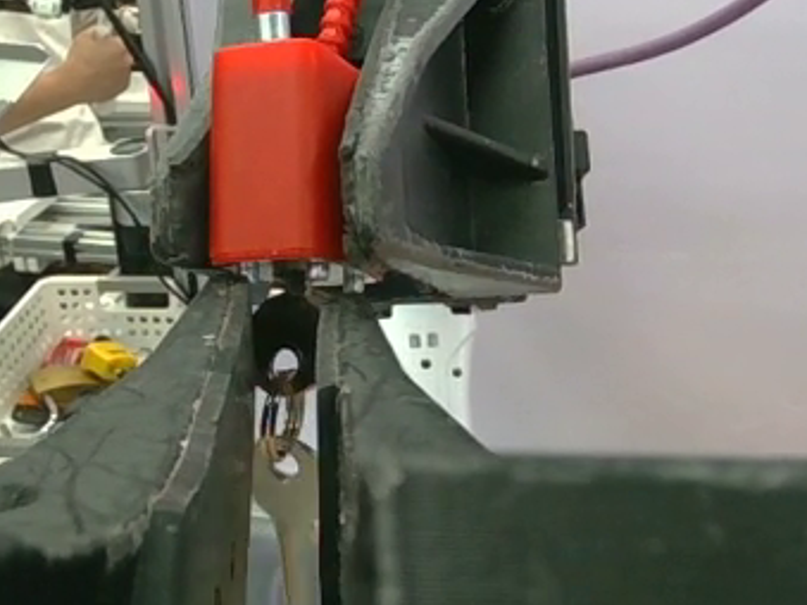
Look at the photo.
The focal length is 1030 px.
will need to grip the red block at pixel (282, 89), how wide is it
Give it in m. No need to be exact.
About 0.02 m
What is the longest dimension of the red block at pixel (282, 89), in m? No need to be exact.
About 0.03 m
